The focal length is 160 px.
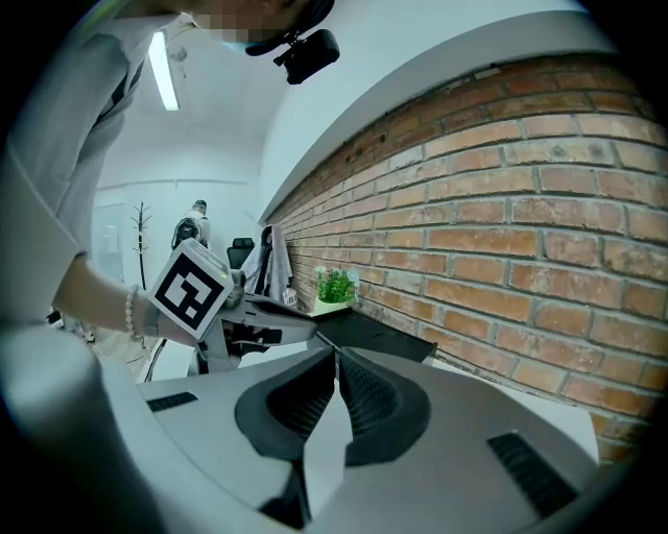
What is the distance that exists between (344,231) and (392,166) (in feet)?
1.01

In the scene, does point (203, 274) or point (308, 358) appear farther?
point (203, 274)

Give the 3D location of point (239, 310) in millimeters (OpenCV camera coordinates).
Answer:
(-107, 47, 154)

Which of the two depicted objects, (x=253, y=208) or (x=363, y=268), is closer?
(x=363, y=268)

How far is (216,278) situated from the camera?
0.388ft

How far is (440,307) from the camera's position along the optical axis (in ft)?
1.07

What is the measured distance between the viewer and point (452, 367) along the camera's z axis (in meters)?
0.28

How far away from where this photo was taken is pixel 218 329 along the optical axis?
0.14 m

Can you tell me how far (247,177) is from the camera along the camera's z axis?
2370 mm

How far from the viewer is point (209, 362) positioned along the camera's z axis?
0.469ft

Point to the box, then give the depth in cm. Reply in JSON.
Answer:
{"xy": [380, 335], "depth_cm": 30.3}

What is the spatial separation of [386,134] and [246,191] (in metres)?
2.81

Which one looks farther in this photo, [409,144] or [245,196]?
[245,196]

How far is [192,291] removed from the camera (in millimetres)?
108

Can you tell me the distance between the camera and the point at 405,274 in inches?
16.18

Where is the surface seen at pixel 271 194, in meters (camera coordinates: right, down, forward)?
(-0.594, -0.680, 1.305)

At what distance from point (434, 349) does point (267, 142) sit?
2821 millimetres

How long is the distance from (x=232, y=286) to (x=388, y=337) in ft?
0.94
